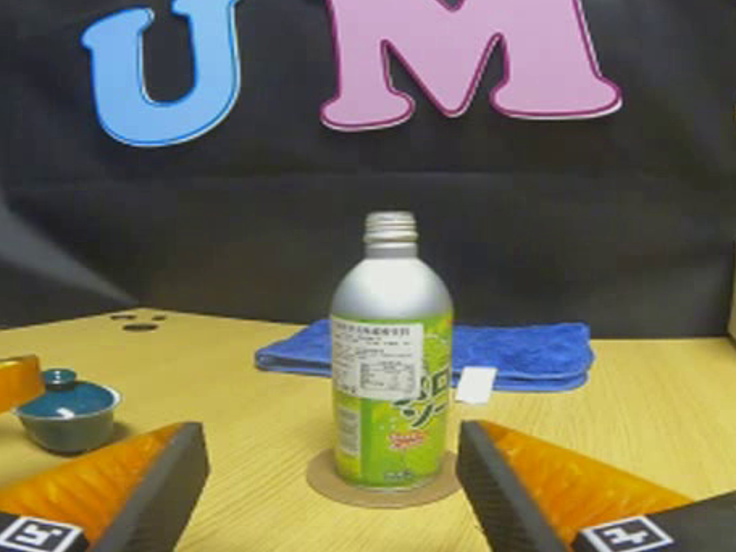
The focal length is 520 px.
Not the length, the width: how wide is the bottle, in mm? Answer: 63 millimetres.
